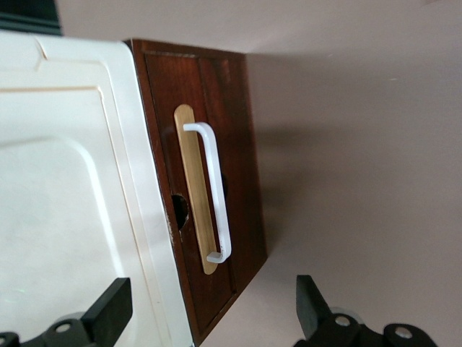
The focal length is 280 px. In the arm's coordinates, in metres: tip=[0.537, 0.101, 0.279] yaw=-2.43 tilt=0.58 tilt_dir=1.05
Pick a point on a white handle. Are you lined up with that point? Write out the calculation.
White handle: at (203, 128)
Spot straight below the gripper: (330, 155)
Offset right in the picture ~ -0.098 m
Offset up in the picture ~ 0.054 m
Picture right, in the arm's axes = (cos(yaw), sin(yaw)) = (cos(-2.43), sin(-2.43)) = (-0.757, -0.653)
Picture up, in the arm's axes = (-sin(yaw), cos(yaw)) = (0.653, -0.757)
Move = offset right * picture right + offset up * picture up = -0.098 * (-0.757, -0.653) + 0.054 * (0.653, -0.757) = (0.109, 0.023) m
Target = tip + move = (0.537, 0.101) + (0.109, 0.023) = (0.646, 0.124) m
Length of the move = sqrt(0.109**2 + 0.023**2) = 0.111 m
Lined up (within 0.02 m)? 0.111 >= 0.02, so no
